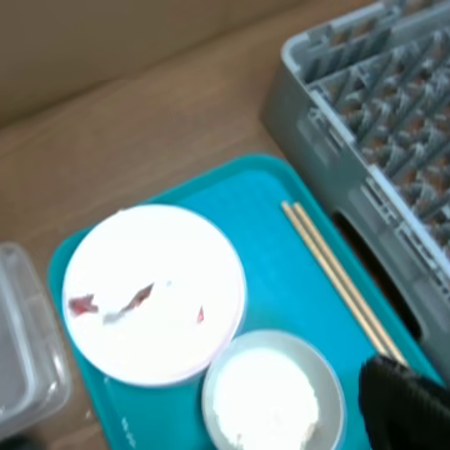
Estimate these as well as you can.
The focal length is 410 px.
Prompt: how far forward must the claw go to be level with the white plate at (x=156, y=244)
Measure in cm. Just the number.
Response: 32.3

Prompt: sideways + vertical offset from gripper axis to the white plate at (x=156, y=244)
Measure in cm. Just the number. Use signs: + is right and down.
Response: [-1.2, 14.2]

